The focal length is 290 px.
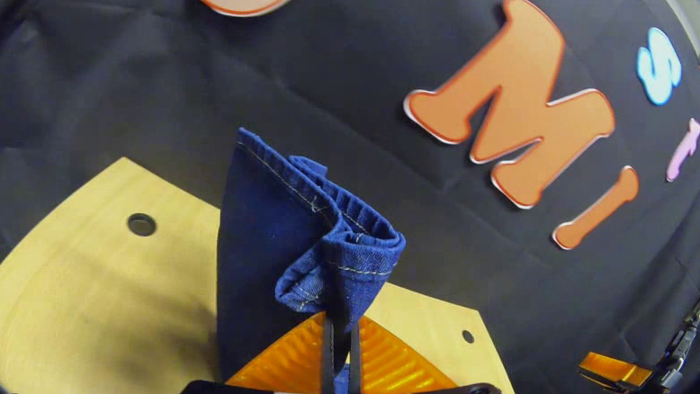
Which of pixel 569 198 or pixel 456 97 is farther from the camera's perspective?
pixel 569 198

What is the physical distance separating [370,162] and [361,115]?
0.301ft

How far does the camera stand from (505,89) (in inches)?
15.36

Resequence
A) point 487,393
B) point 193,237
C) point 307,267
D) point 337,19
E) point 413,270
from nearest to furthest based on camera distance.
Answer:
point 487,393, point 307,267, point 337,19, point 193,237, point 413,270

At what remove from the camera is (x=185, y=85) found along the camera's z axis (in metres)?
0.398

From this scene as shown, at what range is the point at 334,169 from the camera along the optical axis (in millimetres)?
482

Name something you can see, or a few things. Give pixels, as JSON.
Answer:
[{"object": "jeans", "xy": [299, 241]}, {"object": "table", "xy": [83, 313]}]

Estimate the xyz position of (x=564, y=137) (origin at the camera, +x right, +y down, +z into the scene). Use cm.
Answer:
(42.2, -13.1, 43.9)

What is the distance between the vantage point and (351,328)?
0.376ft

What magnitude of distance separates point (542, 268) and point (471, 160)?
54.6cm

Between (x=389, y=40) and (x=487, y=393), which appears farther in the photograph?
(x=389, y=40)

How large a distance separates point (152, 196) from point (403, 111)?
517 millimetres

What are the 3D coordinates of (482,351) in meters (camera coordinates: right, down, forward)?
(0.431, 0.566, 0.734)

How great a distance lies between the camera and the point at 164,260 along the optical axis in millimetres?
426

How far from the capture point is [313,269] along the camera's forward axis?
0.124 meters

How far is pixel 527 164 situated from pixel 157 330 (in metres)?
0.720

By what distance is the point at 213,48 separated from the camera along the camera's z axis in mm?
347

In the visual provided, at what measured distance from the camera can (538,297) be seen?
808mm
